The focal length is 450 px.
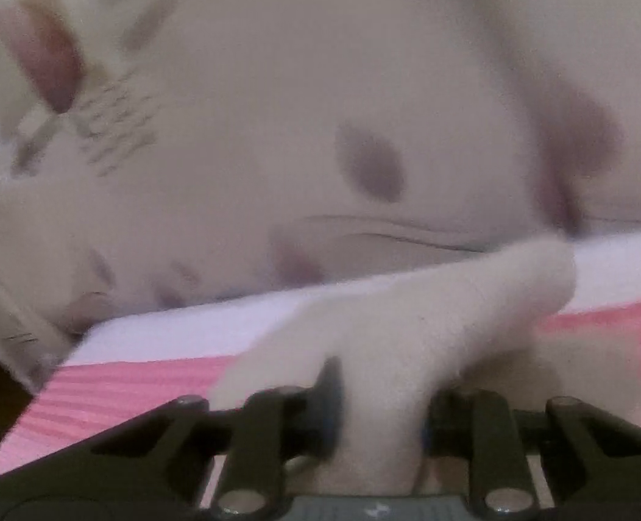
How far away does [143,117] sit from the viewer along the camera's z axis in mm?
416

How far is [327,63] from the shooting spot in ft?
1.076

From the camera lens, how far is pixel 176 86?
396 mm

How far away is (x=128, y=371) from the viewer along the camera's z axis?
54.8 centimetres

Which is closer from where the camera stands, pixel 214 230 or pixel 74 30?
pixel 74 30

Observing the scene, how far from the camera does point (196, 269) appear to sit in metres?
0.529

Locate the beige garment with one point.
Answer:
(431, 335)

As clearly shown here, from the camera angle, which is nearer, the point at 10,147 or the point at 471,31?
the point at 471,31

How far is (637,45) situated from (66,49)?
0.474m

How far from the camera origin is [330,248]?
0.448m

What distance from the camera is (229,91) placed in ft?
1.242

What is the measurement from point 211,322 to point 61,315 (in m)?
0.417

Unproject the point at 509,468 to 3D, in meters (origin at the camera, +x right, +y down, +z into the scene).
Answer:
(0.029, 0.033, 0.062)

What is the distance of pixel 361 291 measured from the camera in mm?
426

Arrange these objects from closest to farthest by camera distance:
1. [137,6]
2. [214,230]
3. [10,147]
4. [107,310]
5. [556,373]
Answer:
[556,373], [137,6], [214,230], [10,147], [107,310]

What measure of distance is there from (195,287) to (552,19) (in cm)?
49.8

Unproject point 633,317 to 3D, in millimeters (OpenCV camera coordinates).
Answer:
(191, 36, 230)

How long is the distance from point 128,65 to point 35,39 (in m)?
0.109
